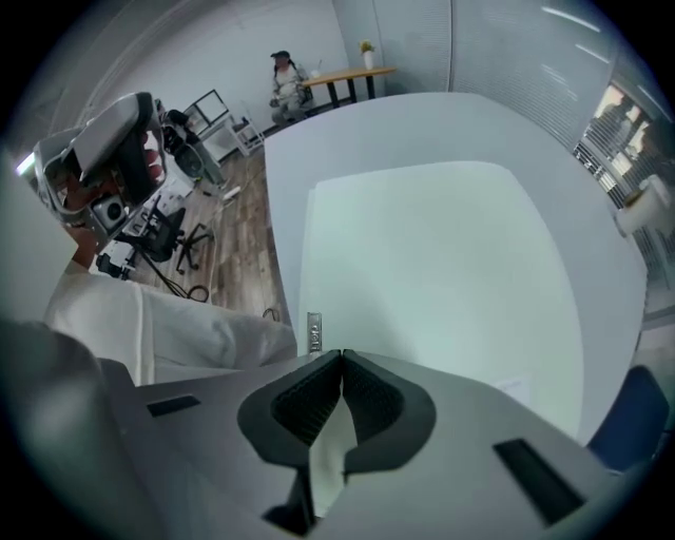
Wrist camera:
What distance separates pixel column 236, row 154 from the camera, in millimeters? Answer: It's 2240 mm away.
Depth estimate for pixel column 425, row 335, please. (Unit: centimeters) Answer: That's 12.8 cm.
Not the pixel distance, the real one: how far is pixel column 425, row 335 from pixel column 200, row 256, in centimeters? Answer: Roughly 218.6 cm.
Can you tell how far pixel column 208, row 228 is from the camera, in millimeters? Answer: About 1635 mm.
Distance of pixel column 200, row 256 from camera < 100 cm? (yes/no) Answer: no
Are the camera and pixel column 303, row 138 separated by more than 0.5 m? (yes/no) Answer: no
